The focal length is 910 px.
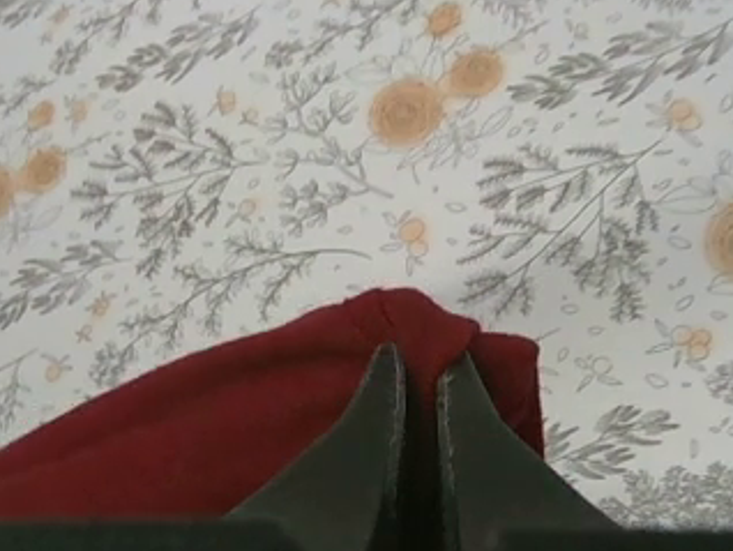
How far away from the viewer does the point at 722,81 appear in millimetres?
405

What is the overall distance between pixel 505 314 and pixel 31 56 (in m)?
0.35

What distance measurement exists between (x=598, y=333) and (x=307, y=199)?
16.4 cm

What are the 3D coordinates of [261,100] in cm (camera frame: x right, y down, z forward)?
(-5.6, -9.6, 49.7)

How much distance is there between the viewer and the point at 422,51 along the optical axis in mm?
469

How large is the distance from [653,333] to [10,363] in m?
0.34

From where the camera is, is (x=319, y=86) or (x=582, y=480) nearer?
(x=582, y=480)

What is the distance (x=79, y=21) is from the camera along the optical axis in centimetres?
56.7

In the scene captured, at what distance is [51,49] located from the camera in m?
0.57

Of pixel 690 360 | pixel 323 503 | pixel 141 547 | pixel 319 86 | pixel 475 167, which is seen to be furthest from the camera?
pixel 319 86

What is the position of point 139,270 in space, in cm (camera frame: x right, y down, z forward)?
(-12.0, -0.3, 49.1)

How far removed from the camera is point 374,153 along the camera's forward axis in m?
0.46

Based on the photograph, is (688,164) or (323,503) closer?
(323,503)

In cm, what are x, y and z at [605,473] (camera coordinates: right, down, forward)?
(10.0, 8.3, 37.3)

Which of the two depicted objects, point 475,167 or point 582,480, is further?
point 475,167

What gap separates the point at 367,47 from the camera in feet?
1.58

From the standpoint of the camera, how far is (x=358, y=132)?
1.537 feet

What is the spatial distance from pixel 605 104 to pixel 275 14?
0.20 m

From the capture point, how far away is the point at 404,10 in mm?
482

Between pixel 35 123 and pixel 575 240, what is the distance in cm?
33.4

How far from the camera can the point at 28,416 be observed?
19.19 inches

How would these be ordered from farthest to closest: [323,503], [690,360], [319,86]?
[319,86] > [690,360] > [323,503]

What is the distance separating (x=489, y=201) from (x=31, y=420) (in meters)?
0.26
